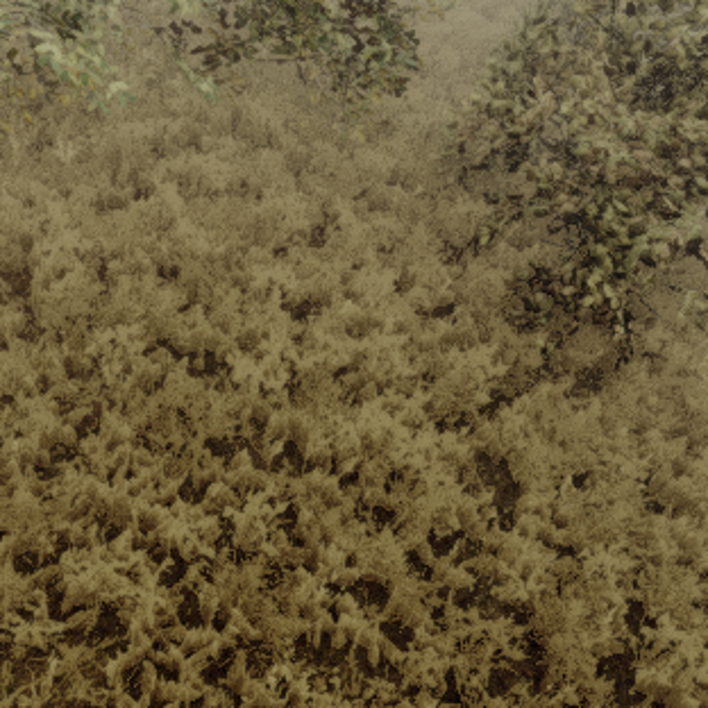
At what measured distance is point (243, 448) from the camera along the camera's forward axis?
21.0 ft

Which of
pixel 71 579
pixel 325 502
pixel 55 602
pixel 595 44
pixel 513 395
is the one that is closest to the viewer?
pixel 71 579

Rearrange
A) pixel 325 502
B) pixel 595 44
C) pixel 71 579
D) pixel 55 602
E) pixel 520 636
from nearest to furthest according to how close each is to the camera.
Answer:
pixel 71 579, pixel 55 602, pixel 520 636, pixel 325 502, pixel 595 44

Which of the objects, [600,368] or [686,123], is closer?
[686,123]

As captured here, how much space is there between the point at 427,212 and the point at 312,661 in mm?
4956

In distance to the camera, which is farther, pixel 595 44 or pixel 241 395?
pixel 595 44

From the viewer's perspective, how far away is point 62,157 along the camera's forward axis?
24.3 ft

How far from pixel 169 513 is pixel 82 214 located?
11.7ft

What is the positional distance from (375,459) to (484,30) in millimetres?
9165

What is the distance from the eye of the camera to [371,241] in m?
8.00

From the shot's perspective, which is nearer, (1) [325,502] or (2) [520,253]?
(1) [325,502]

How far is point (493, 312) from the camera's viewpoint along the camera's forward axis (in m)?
8.10

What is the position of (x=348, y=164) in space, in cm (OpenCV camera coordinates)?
(-9, -228, 842)

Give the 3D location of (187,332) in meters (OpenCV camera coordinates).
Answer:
(-1.54, -0.23, 6.54)

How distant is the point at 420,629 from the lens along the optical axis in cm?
565

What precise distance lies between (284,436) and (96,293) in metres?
2.19

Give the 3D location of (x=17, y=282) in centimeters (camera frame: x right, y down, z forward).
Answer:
(-330, -72, 678)

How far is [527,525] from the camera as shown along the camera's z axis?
258 inches

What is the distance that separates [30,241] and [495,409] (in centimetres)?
496

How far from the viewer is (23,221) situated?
6.77m

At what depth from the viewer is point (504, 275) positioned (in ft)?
26.7

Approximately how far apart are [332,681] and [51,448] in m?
2.80

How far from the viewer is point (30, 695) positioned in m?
4.82
